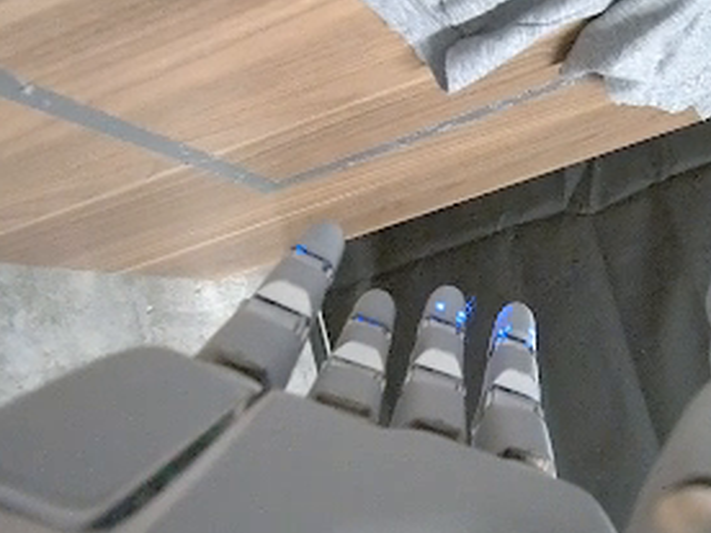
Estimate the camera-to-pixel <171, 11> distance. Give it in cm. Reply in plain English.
About 27.3 cm.
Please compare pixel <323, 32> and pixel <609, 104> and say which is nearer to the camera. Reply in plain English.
Pixel <323, 32> is nearer.
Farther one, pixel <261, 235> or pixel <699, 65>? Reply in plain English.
That would be pixel <261, 235>.
